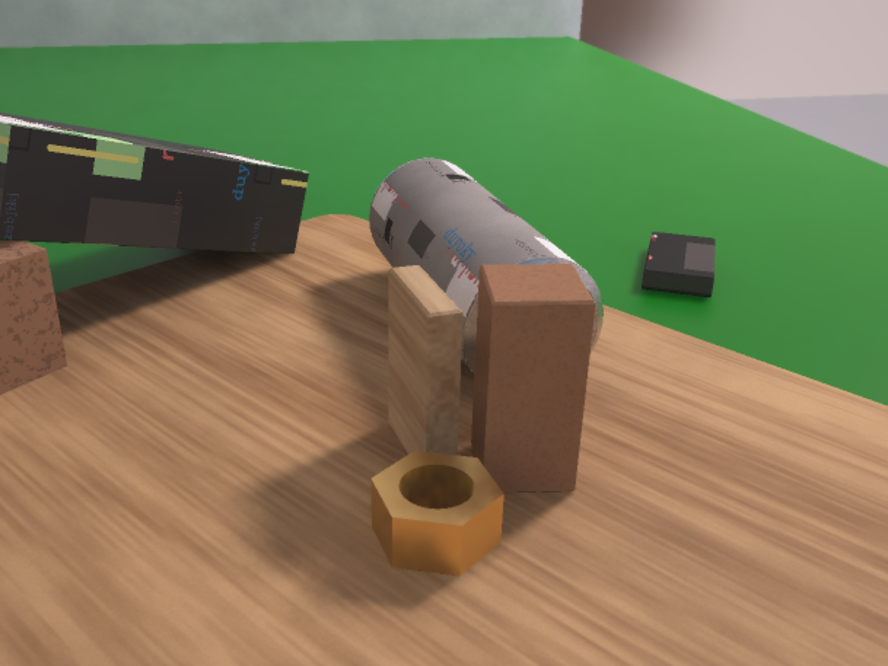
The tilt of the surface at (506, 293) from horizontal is 0°.
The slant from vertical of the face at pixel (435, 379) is 0°.
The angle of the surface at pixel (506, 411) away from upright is 0°.
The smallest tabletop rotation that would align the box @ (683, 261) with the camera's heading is 14°.
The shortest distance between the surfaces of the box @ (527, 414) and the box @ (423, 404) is 0.3 inches.
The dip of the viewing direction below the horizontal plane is 26°.
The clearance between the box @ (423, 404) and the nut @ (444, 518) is 0.3 inches.
